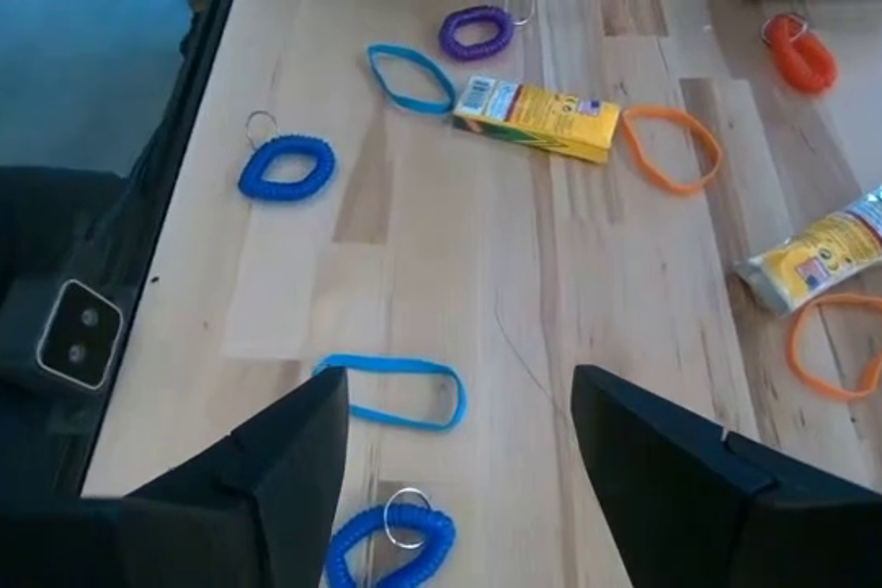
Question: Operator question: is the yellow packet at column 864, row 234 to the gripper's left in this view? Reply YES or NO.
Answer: NO.

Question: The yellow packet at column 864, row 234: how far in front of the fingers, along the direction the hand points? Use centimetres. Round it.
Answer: Around 17 centimetres.

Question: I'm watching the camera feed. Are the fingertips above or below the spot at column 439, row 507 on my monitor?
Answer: Above.

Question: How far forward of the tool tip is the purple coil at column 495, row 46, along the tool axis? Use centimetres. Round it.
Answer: Around 30 centimetres.

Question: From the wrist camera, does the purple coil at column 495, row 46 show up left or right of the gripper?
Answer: Right.

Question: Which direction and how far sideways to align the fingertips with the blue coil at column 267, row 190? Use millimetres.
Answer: Left by 101 millimetres.

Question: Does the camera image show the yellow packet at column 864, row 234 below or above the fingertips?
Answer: Above.

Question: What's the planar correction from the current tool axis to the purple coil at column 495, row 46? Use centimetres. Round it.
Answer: Right by 4 centimetres, up by 9 centimetres.

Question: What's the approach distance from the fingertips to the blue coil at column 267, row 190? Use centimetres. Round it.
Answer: Around 21 centimetres.

